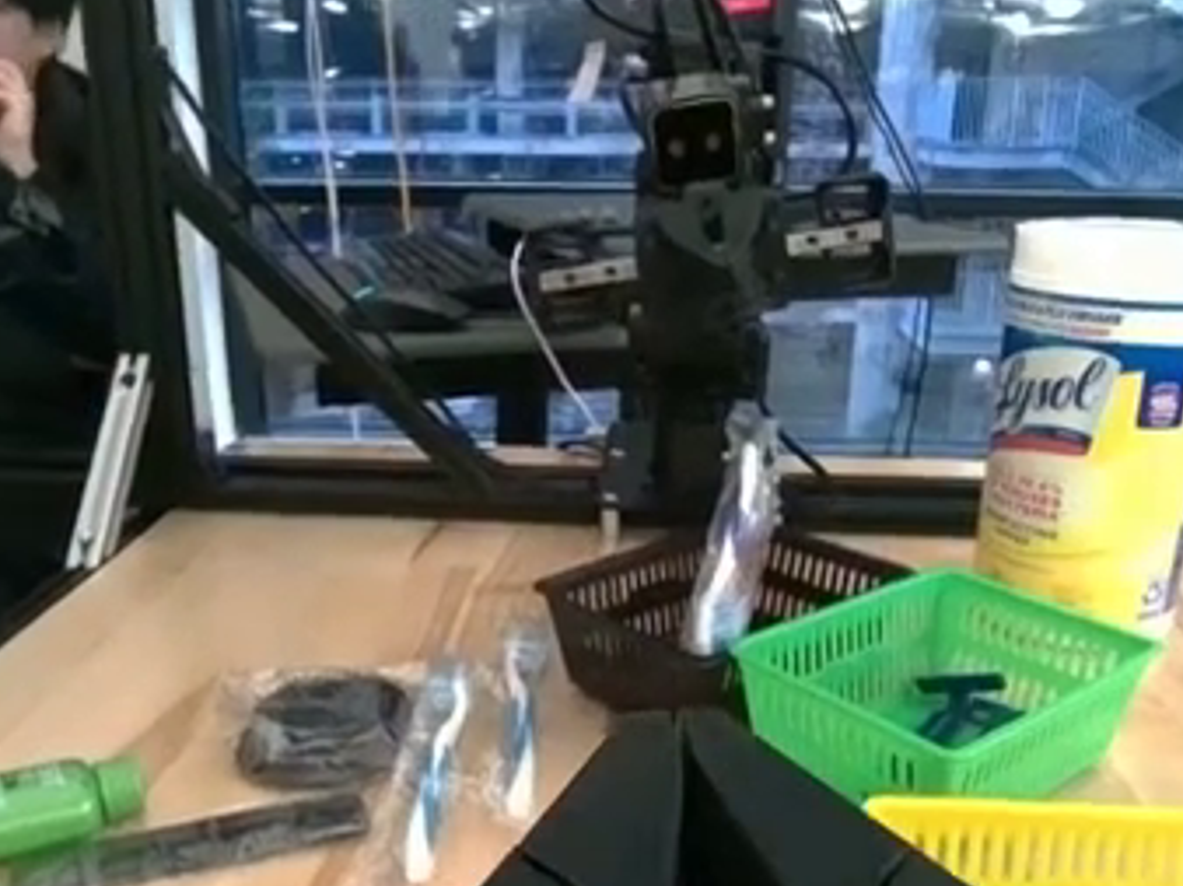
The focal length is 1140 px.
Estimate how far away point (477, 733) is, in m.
0.501
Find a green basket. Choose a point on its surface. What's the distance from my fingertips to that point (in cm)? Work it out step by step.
Where the fingertips would meet: at (692, 747), depth ≈ 10.9 cm
Green basket: at (834, 730), depth ≈ 43.2 cm
Forward = object depth − fingertip depth = 43.2 − 10.9 = 32.3 cm
Right of the fingertips ≈ 8.6 cm
Down from the fingertips ≈ 4.9 cm
Total distance = √(forward² + right² + down²) = √(32.3² + 8.6² + 4.9²) = 33.8 cm
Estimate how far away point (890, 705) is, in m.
0.529
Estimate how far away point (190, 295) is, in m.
0.780
